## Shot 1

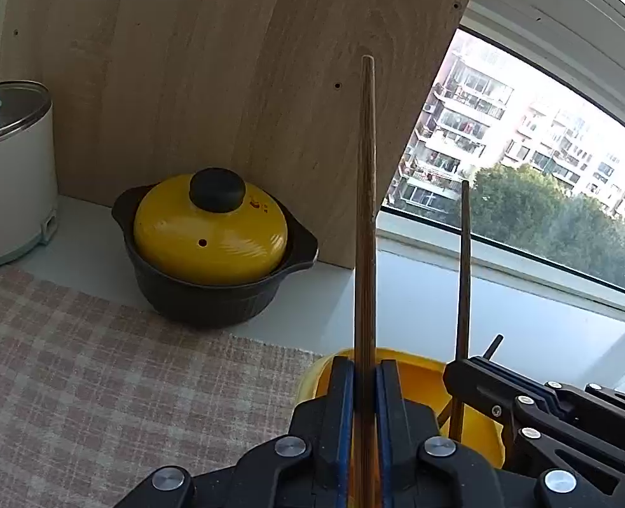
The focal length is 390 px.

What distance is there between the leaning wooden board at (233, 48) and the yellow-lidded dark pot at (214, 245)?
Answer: 0.199 m
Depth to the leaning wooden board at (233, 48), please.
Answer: 0.347 m
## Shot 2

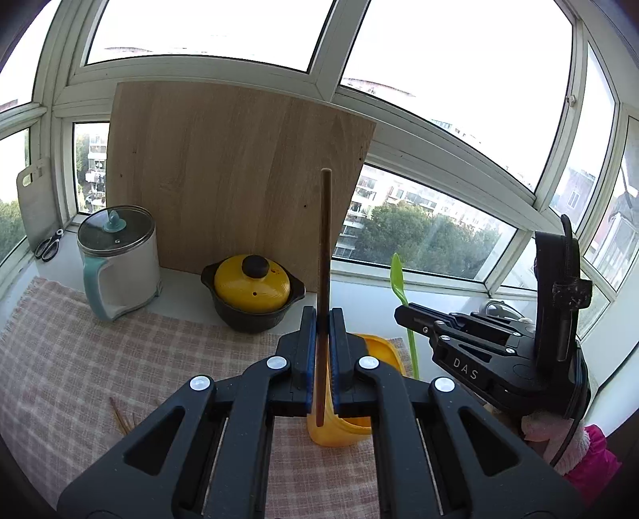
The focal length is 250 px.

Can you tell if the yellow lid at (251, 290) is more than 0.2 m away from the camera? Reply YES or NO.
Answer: YES
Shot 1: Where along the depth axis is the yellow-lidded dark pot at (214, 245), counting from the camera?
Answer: 0.311 m
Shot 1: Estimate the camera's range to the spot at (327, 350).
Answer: 0.379 m
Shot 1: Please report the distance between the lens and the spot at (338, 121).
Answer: 0.386 m
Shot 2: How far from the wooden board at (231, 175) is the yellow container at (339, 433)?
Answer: 0.454 m
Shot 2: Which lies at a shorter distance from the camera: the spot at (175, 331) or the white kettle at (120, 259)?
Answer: the white kettle at (120, 259)
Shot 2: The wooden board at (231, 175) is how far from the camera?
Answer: 0.432 m
